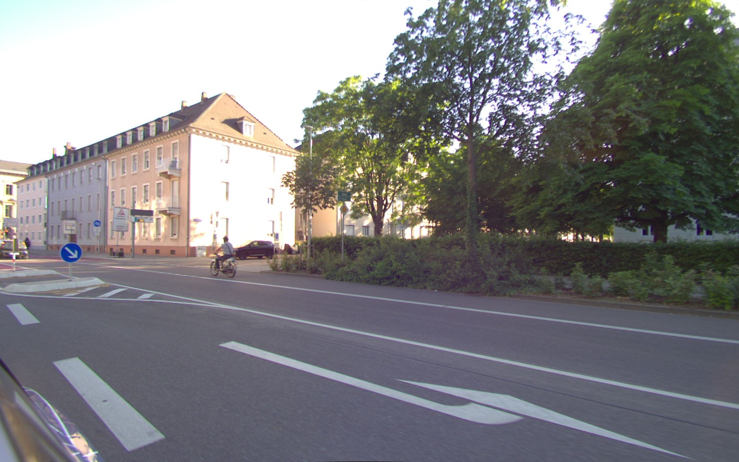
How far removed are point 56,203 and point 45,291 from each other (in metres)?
58.1

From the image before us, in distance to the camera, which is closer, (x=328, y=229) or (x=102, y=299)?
(x=102, y=299)

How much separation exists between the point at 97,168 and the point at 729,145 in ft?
188

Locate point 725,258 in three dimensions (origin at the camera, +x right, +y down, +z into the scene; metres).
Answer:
(12.30, 0.95, 13.06)

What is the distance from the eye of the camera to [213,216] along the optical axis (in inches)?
1409

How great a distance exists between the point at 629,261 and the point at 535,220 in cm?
432

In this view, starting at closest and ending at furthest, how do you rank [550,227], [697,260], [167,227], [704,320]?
[704,320], [697,260], [550,227], [167,227]

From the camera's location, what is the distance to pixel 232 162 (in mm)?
37396

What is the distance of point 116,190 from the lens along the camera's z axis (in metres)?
43.8

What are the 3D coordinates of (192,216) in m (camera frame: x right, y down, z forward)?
(-15.23, -1.13, 34.08)

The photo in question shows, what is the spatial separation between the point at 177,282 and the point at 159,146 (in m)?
29.1

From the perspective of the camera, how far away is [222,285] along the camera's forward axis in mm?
12734

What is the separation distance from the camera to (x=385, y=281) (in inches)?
536

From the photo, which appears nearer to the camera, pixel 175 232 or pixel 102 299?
pixel 102 299

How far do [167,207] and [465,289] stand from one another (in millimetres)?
30833

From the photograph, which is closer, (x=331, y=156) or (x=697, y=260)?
(x=697, y=260)

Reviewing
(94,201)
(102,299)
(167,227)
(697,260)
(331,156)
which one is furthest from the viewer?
(94,201)

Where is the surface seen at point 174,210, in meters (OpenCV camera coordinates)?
(-17.01, -1.69, 34.57)

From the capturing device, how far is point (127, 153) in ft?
138

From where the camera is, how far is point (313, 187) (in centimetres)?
1716

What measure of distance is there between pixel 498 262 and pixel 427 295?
2.62m

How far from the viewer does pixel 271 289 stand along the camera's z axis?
11.9 meters

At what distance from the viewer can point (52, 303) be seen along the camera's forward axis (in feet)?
29.5
